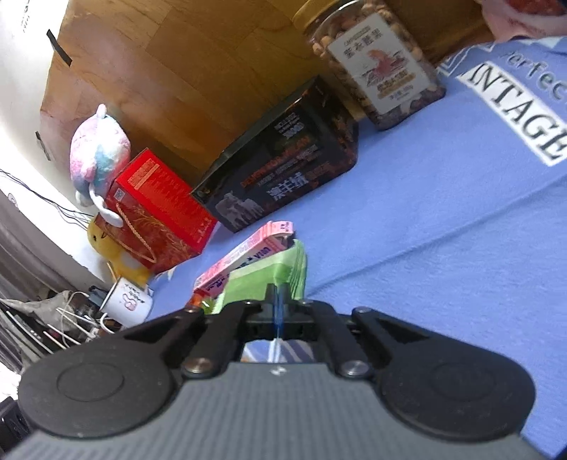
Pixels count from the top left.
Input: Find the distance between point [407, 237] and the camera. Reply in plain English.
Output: Estimated at 15.2 centimetres.
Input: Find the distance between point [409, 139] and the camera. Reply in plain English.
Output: Estimated at 21.3 centimetres.
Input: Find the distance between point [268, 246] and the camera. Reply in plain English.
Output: Estimated at 22.9 centimetres.
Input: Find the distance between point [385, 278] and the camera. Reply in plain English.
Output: Estimated at 14.4 centimetres.
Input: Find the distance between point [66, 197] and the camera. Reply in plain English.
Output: Estimated at 58.7 centimetres.
